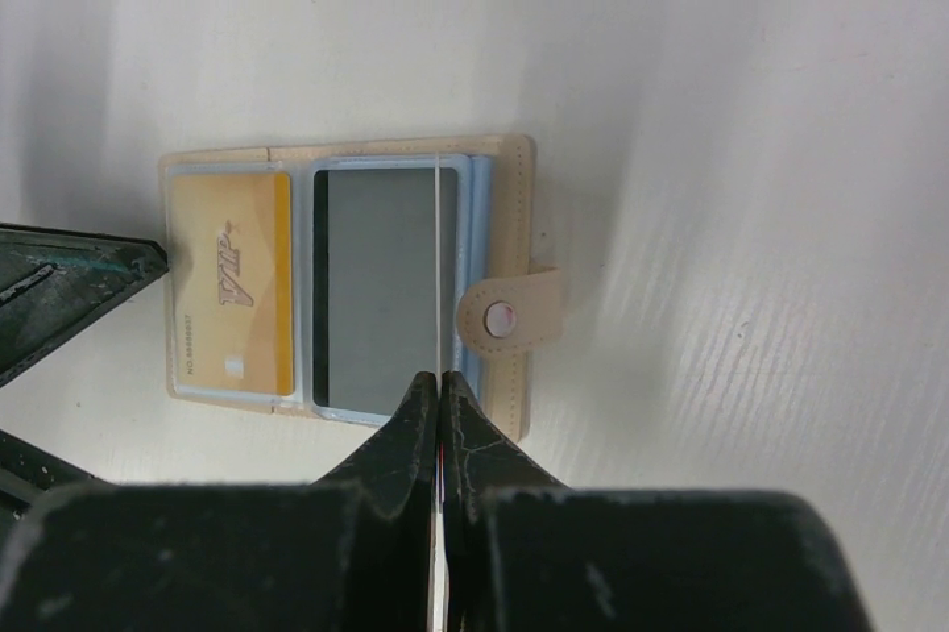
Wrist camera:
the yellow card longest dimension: 8.6 cm
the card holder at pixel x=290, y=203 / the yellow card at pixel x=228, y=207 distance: 2.8 cm
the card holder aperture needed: 10.2 cm
